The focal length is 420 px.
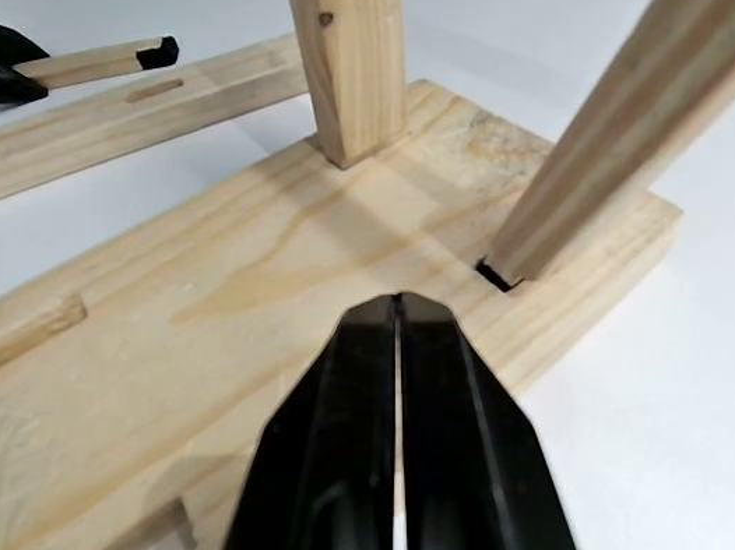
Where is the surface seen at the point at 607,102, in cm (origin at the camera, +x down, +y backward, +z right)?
(-3.7, -9.1, 5.2)

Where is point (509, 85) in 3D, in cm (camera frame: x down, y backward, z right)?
(-11.2, -25.3, 8.4)

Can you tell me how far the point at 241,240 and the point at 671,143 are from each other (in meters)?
0.132

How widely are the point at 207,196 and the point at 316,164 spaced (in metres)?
0.046

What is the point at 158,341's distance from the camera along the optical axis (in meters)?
0.136

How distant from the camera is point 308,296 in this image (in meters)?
0.141

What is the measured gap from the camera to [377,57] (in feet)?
0.518

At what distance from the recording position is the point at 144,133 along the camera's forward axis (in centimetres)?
24.1

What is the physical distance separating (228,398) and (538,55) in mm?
274

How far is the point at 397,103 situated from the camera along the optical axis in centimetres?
17.4

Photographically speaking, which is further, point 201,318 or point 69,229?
point 69,229

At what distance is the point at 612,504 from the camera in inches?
4.54

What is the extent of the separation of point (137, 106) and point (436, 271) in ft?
0.658

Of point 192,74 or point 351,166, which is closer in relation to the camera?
point 351,166

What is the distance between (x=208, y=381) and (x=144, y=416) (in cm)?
1.9

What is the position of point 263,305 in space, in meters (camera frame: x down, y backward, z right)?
(0.010, -0.141, -0.034)

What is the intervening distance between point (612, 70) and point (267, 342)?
0.113 m

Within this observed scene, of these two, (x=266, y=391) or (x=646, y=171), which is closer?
(x=646, y=171)

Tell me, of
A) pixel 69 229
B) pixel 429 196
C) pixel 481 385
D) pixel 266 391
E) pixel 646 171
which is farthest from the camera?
pixel 69 229

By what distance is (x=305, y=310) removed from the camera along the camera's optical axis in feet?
0.452

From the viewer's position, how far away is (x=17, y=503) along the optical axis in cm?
10.9

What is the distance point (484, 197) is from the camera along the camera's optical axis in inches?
6.34

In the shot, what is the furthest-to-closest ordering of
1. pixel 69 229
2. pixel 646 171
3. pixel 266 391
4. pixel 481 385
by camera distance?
pixel 69 229, pixel 266 391, pixel 646 171, pixel 481 385
